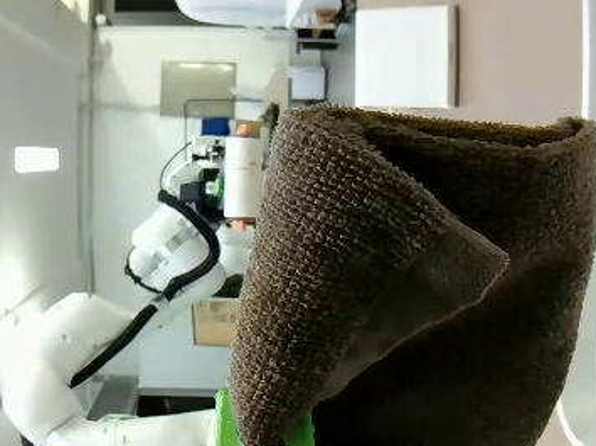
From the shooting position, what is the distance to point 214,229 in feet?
3.461

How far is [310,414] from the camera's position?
13.2cm

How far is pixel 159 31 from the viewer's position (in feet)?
18.896

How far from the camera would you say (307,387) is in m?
0.123

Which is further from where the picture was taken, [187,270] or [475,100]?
[187,270]

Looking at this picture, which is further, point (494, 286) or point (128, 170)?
point (128, 170)

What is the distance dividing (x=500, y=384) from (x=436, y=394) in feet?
0.061

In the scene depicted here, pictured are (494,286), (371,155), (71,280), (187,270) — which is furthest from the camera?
(71,280)

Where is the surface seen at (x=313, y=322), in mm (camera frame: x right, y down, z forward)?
(3, 19, 119)

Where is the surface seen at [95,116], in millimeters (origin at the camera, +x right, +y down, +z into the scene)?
(-1945, -1037, 5672)

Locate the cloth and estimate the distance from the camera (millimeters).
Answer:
(426, 278), 122 millimeters

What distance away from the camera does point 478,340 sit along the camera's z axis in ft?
0.490

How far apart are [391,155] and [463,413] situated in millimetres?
76

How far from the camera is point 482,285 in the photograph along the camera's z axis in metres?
0.125

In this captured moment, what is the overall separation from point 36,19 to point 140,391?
11.443ft

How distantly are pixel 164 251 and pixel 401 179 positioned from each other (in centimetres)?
99.6

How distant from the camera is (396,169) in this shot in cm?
11.4

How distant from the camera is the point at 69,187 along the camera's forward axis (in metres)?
5.112
